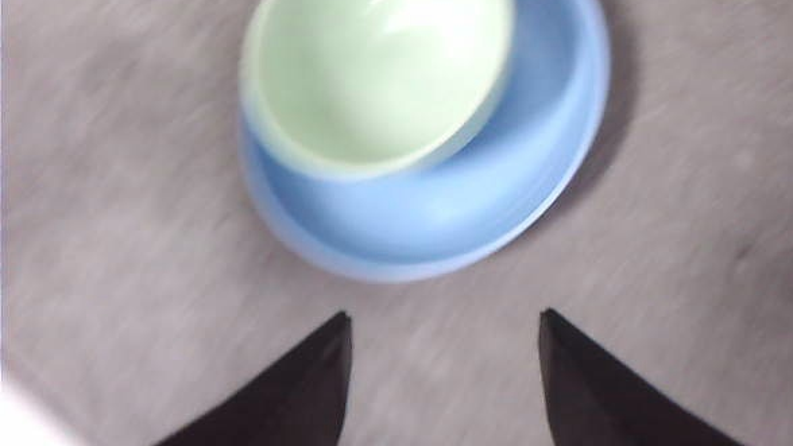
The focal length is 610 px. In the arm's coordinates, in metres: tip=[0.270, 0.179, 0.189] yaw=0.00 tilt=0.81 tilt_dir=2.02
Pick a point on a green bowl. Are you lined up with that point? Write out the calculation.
Green bowl: at (375, 51)
Where the gripper would land if lowered straight down: (598, 372)
Error right in the image ≈ -0.106 m
Error up in the image ≈ 0.172 m
Image right, in the arm's axes = (cos(yaw), sin(yaw)) = (cos(0.00), sin(0.00)) = (1.000, 0.000)
Image up, in the arm's axes = (-sin(yaw), cos(yaw)) = (0.000, 1.000)
Move = error right * image right + error up * image up = -0.106 * (1.000, 0.000) + 0.172 * (0.000, 1.000) = (-0.106, 0.172) m
Target = tip + move = (0.270, 0.179) + (-0.106, 0.172) = (0.164, 0.351) m
Distance to move = sqrt((-0.106)^2 + 0.172^2) = 0.202 m
Lined up (within 0.02 m)? 0.202 >= 0.02, so no
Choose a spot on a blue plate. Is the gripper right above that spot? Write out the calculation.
Blue plate: at (421, 224)
Where the gripper would land if lowered straight down: (598, 372)
Error right in the image ≈ -0.083 m
Error up in the image ≈ 0.073 m
Image right, in the arm's axes = (cos(yaw), sin(yaw)) = (cos(0.00), sin(0.00)) = (1.000, 0.000)
Image up, in the arm's axes = (-sin(yaw), cos(yaw)) = (0.000, 1.000)
Move = error right * image right + error up * image up = -0.083 * (1.000, 0.000) + 0.073 * (0.000, 1.000) = (-0.083, 0.073) m
Target = tip + move = (0.270, 0.179) + (-0.083, 0.073) = (0.187, 0.252) m
Distance to move = sqrt((-0.083)^2 + 0.073^2) = 0.111 m
Lined up (within 0.02 m)? 0.111 >= 0.02, so no
